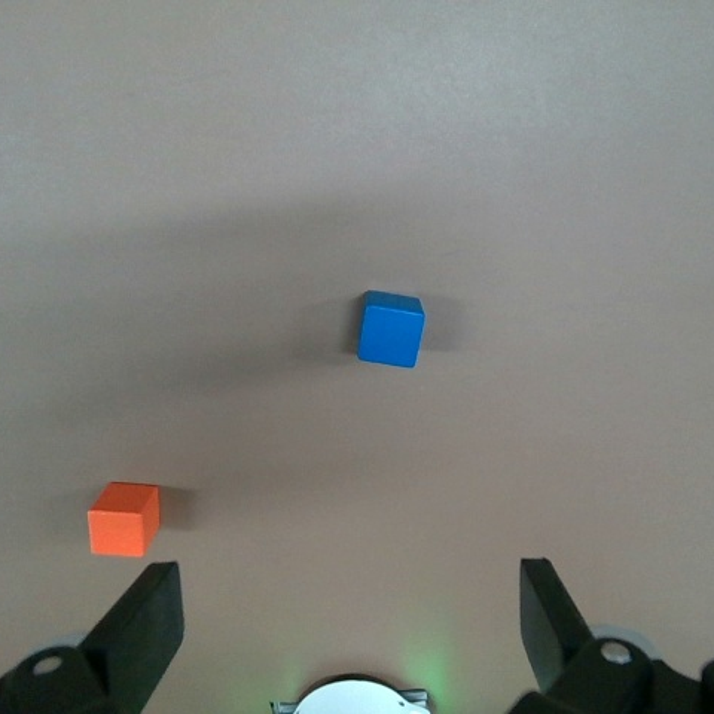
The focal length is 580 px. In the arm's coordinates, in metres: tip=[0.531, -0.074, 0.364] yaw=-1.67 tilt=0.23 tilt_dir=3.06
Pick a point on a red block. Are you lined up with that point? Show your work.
Red block: at (125, 512)
Where the gripper would land: (370, 283)
Offset right in the image ~ -0.230 m
Offset up in the image ~ -0.202 m
Image right, in the arm's axes = (cos(yaw), sin(yaw)) = (cos(-1.67), sin(-1.67)) = (-0.099, -0.995)
Image up, in the arm's axes = (-sin(yaw), cos(yaw)) = (0.995, -0.099)
Move = offset right * image right + offset up * image up = -0.230 * (-0.099, -0.995) + (-0.202) * (0.995, -0.099) = (-0.178, 0.249) m
Target = tip + move = (0.531, -0.074) + (-0.178, 0.249) = (0.353, 0.175) m
Length of the move = sqrt((-0.178)**2 + 0.249**2) = 0.306 m
Lined up (within 0.02 m)? 0.306 >= 0.02, so no
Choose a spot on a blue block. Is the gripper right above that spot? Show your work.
Blue block: at (393, 319)
Where the gripper would land: (370, 283)
Offset right in the image ~ 0.020 m
Offset up in the image ~ -0.019 m
Image right, in the arm's axes = (cos(yaw), sin(yaw)) = (cos(-1.67), sin(-1.67)) = (-0.099, -0.995)
Image up, in the arm's axes = (-sin(yaw), cos(yaw)) = (0.995, -0.099)
Move = offset right * image right + offset up * image up = 0.020 * (-0.099, -0.995) + (-0.019) * (0.995, -0.099) = (-0.021, -0.018) m
Target = tip + move = (0.531, -0.074) + (-0.021, -0.018) = (0.510, -0.092) m
Length of the move = sqrt((-0.021)**2 + (-0.018)**2) = 0.028 m
Lined up (within 0.02 m)? 0.028 >= 0.02, so no
